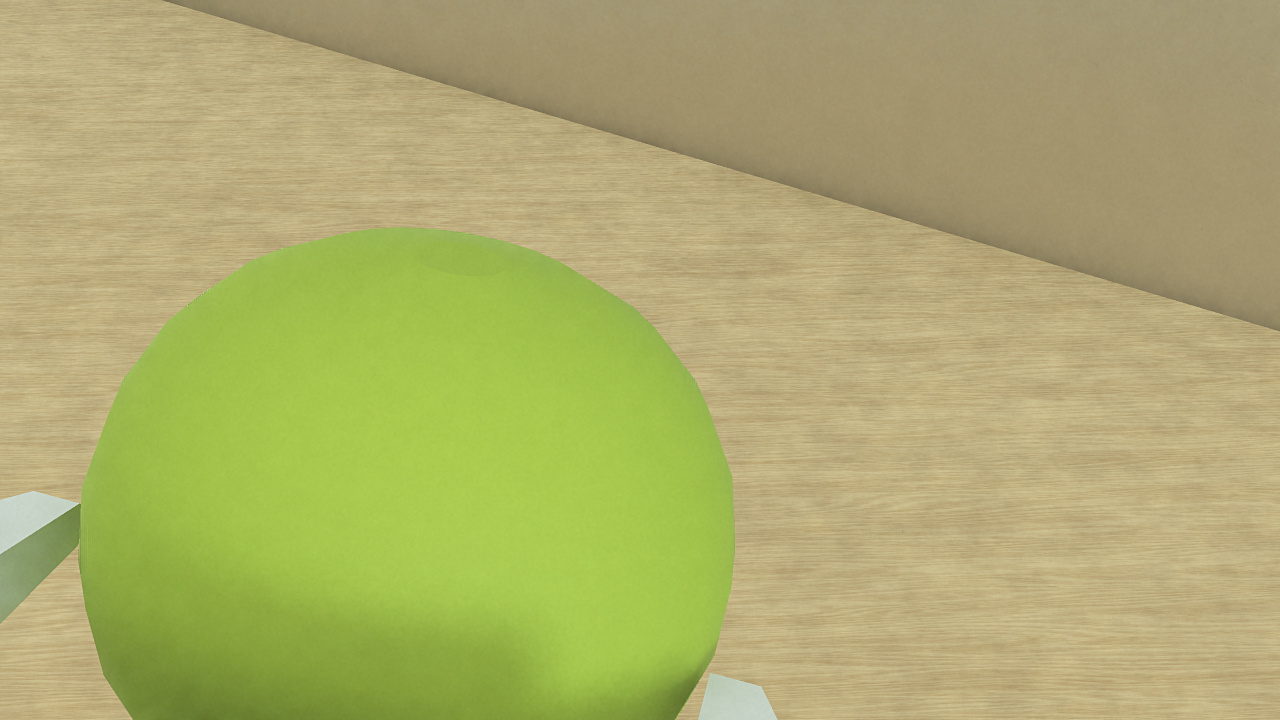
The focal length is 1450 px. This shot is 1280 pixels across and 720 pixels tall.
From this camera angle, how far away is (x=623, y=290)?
7.489 ft

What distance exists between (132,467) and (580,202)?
2.378 m

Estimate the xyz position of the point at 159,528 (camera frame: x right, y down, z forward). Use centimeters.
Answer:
(-5.0, 1.7, 15.0)

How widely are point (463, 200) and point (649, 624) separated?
2.399 m

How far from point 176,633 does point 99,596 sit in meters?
0.016

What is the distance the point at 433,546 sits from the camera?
144 millimetres

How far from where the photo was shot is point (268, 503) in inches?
5.73

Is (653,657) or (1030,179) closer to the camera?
(653,657)

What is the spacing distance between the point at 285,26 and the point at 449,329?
10.164ft

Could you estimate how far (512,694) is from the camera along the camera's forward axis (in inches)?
5.84

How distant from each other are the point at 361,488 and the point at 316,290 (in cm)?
2.7

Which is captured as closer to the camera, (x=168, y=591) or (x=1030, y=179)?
(x=168, y=591)

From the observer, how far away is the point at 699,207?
8.222 feet

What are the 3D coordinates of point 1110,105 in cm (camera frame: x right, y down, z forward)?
(70.7, -38.2, 218.3)

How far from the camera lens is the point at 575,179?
2.585 meters

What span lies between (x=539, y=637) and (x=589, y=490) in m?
0.016

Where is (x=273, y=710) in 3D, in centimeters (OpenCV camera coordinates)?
(-3.7, 3.5, 14.7)

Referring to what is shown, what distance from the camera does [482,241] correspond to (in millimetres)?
180

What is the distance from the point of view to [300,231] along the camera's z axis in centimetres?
242.1

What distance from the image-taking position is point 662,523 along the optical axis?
0.158m
